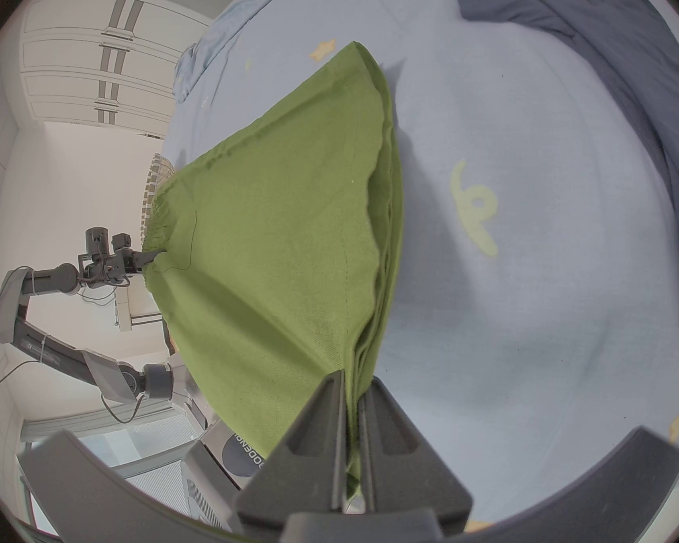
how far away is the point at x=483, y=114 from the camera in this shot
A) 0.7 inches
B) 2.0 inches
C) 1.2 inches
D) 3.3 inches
D
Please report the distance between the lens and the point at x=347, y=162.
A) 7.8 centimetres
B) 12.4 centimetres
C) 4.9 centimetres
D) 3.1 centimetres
B
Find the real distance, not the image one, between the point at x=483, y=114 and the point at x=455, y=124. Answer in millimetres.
17 millimetres
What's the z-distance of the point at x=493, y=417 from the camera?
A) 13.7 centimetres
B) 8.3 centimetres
B
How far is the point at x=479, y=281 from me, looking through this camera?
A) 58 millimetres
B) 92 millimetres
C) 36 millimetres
B
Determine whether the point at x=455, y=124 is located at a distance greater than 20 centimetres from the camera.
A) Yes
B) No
B
